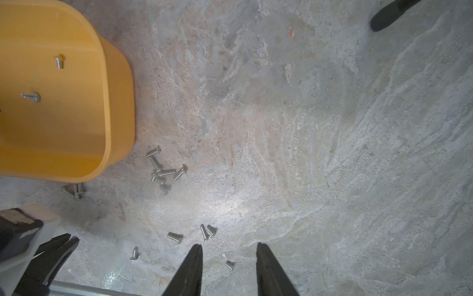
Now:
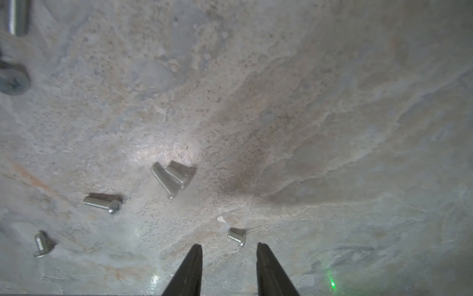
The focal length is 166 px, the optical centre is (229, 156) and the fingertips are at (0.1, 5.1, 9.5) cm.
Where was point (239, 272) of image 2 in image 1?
[227, 290]
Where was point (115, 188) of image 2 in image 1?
[181, 231]
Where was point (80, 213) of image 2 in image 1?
[160, 241]
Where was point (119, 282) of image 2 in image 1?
[158, 287]
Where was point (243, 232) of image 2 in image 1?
[233, 264]
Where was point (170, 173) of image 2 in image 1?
[208, 229]
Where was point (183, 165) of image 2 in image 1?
[213, 227]
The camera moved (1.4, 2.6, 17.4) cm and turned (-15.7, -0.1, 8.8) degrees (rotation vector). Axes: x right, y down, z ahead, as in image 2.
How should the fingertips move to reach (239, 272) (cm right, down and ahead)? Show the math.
In image 1: (227, 290)
Lens distortion: small, but non-square pixels can throw off triangulation
Depth ≈ 15.2 cm
Right of the camera ≈ 0.9 cm
Down from the camera ≈ 9.9 cm
Offset = (right, down, depth) − fingertips = (0.9, 9.9, 15.2) − (0.1, 5.1, 9.5) = (0.8, 4.8, 5.7) cm
Between the fingers? no
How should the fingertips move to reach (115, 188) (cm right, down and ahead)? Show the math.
In image 1: (181, 231)
Lens distortion: small
Corrected for the turn = (181, 231) rotated by (15.7, 0.1, -8.8) degrees = (193, 187)
Parallax in x = 193 − 115 = 78 px
Pixels from centre = 193 − 229 = -36 px
Depth = (focal length × move right − pixels from centre × move ahead) ÷ parallax = (166 × 1.4 − (-36) × 17.4) ÷ 78 = (232.4 − (-626.4)) ÷ 78 = 858.8 ÷ 78 = 11.0 cm
Right of the camera ≈ -7.5 cm
Down from the camera ≈ 1.9 cm
Offset = (right, down, depth) − fingertips = (-7.5, 1.9, 11.0) − (0.1, 5.1, 9.5) = (-7.6, -3.2, 1.5) cm
Between the fingers? no
